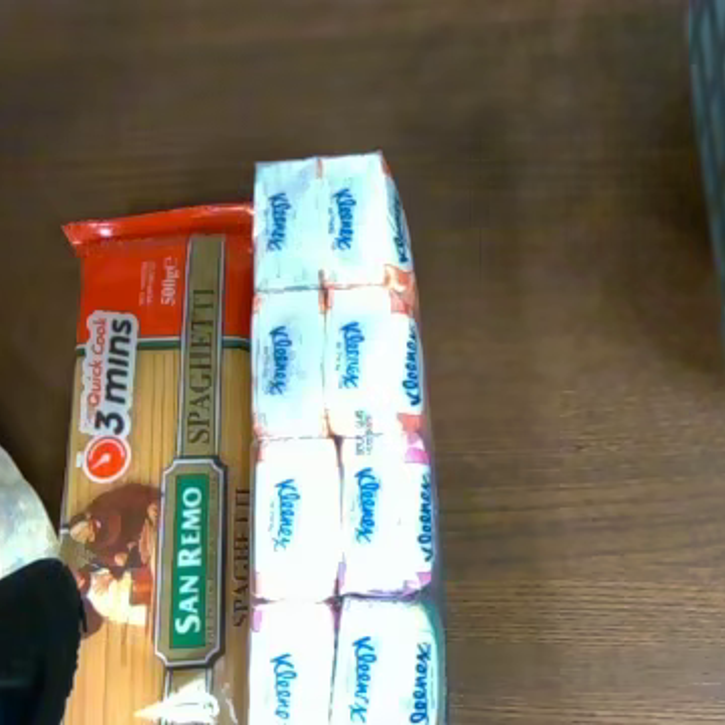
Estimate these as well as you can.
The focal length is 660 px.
Suppose the robot picks up the San Remo spaghetti packet at (x=160, y=526), then the Kleenex tissue pack at (x=341, y=464). Which way does its hand move between the picks, left or right?

right

If a push sent the Kleenex tissue pack at (x=341, y=464) sliding toward the San Remo spaghetti packet at (x=160, y=526), which direction would it head from the camera's viewpoint, right or left?

left

